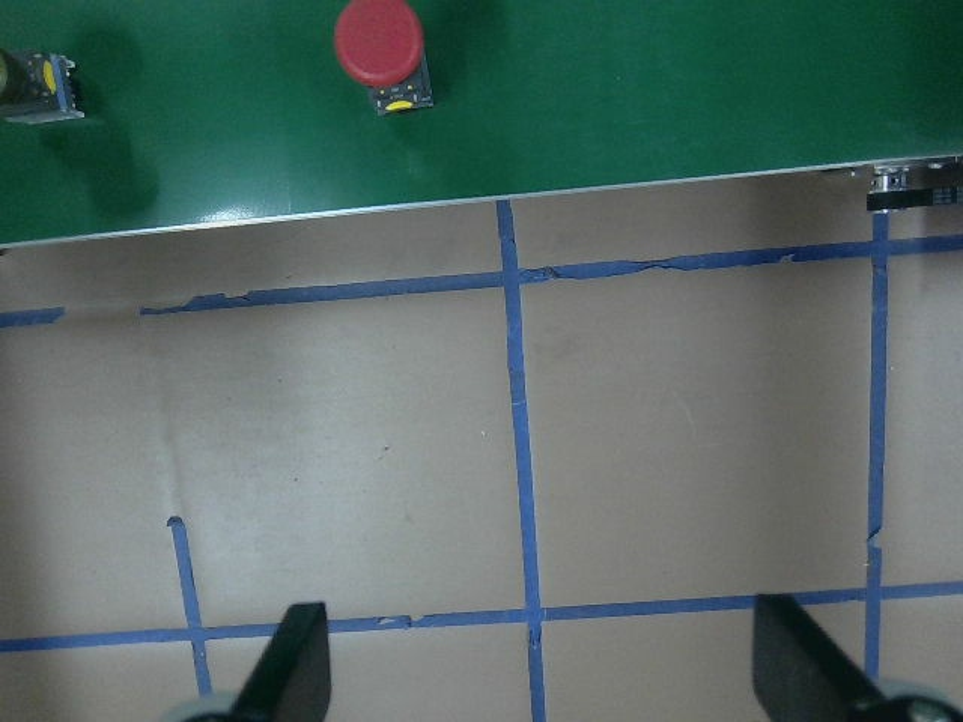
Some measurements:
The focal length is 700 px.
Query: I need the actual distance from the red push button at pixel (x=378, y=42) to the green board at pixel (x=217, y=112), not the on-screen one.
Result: It comes to 12.1 centimeters.
